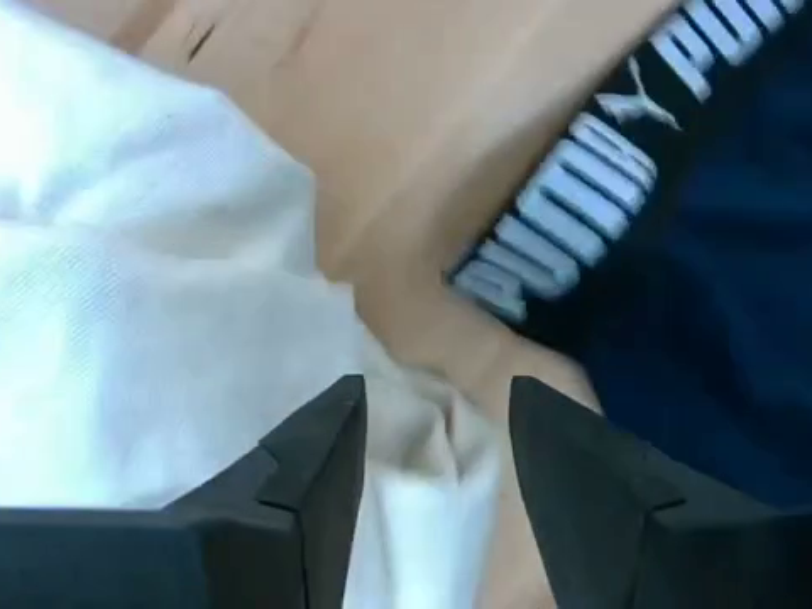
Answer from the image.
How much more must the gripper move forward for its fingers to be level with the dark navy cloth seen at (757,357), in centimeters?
It's 9.0 centimeters.

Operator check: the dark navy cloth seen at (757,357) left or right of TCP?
Easy: right.

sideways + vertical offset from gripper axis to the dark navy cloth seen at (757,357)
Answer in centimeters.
Move 12.6 centimeters right and 3.2 centimeters down.

